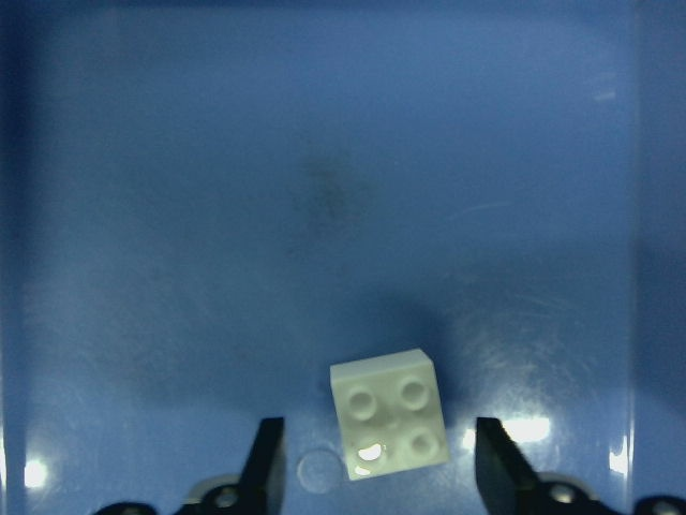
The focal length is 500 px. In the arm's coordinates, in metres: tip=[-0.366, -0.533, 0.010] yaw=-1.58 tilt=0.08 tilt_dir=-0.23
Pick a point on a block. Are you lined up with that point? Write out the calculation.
Block: at (387, 401)
Going straight down, the gripper lands at: (384, 437)
Gap right in the image ≈ 0.001 m
Gap up in the image ≈ 0.013 m
Image right, in the arm's axes = (cos(yaw), sin(yaw)) = (cos(-1.58), sin(-1.58)) = (-0.009, -1.000)
Image up, in the arm's axes = (-sin(yaw), cos(yaw)) = (1.000, -0.009)
Move = gap right × image right + gap up × image up = 0.001 × (-0.009, -1.000) + 0.013 × (1.000, -0.009) = (0.013, -0.001) m
Goal = tip + move = (-0.366, -0.533) + (0.013, -0.001) = (-0.353, -0.534) m
Length of the move = √(0.013² + (-0.001)²) = 0.013 m
Lined up (within 0.02 m)? 0.013 < 0.02, so yes
